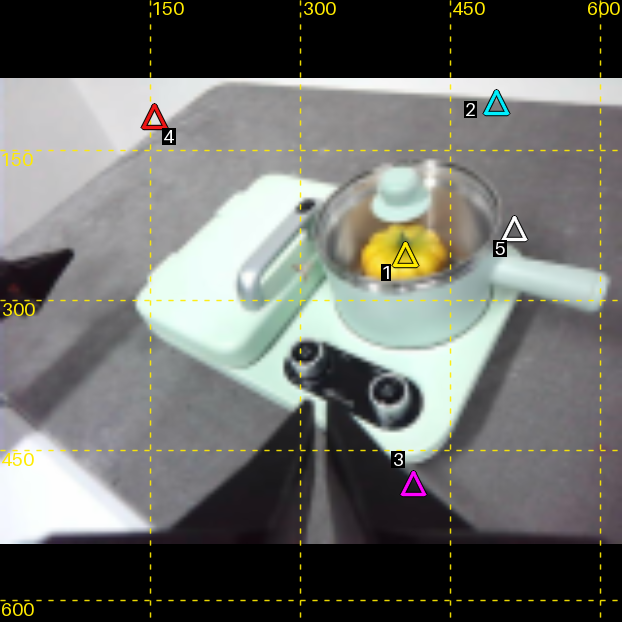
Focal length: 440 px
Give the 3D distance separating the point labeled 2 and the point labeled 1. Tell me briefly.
Somewhere around 18.4 inches.
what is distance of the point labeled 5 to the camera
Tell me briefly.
The camera is 20.9 inches from the point labeled 5.
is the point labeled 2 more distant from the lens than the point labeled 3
yes
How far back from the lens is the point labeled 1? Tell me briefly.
Approximately 15.9 inches.
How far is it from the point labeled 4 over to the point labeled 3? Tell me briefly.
It comes to 52.6 inches.
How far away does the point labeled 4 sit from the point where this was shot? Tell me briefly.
Roughly 47.3 inches from the viewpoint.
